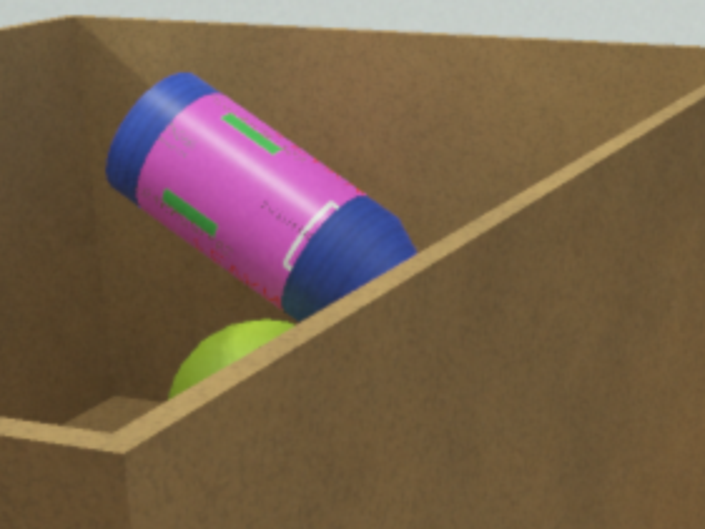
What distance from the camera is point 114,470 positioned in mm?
210

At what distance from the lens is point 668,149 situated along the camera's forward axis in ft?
1.410

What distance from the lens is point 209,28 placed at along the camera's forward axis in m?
0.649

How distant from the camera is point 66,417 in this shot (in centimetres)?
69.1

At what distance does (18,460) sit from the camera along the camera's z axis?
0.217 m
